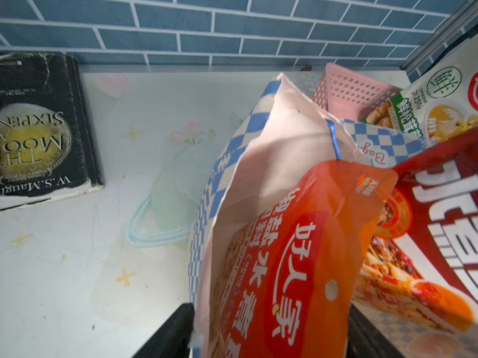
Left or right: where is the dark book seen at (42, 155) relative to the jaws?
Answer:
The dark book seen at (42, 155)? left.
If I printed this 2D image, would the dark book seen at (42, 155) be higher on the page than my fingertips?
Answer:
Yes.
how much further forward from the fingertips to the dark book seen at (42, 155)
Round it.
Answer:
8 in.
